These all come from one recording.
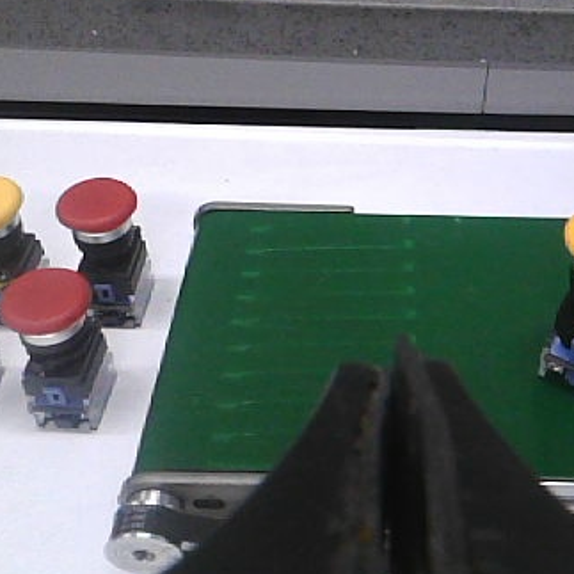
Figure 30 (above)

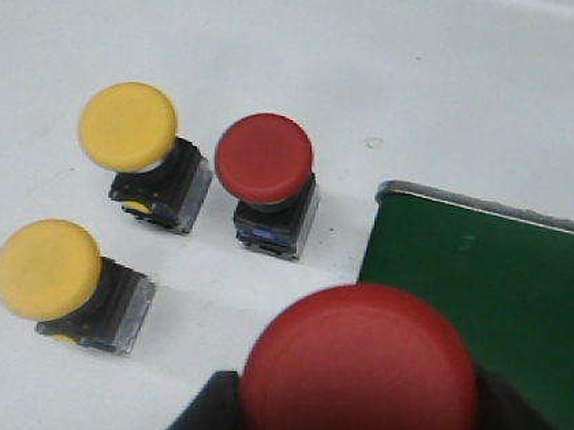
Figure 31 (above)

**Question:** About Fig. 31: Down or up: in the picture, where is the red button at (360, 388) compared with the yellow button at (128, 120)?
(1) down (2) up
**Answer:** 1

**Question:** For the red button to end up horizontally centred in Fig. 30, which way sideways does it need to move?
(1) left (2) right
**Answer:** 2

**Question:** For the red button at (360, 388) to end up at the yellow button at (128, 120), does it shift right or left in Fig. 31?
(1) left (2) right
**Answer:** 1

